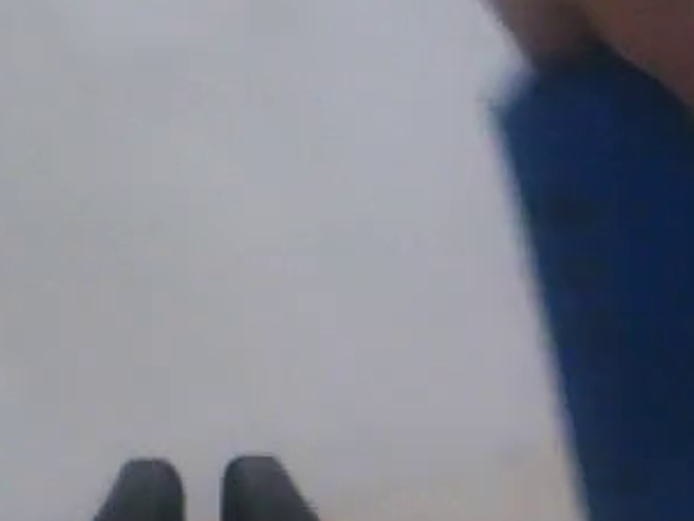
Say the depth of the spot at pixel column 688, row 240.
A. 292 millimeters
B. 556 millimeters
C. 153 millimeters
A
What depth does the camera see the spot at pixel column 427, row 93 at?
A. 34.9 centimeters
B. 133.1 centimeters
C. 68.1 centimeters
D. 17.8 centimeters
C
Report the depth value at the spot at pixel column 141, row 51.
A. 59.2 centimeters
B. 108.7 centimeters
A
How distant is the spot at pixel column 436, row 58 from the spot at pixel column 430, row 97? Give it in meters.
0.023 meters
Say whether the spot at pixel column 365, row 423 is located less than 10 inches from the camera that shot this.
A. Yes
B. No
B
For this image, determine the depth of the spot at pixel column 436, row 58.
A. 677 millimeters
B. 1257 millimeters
A
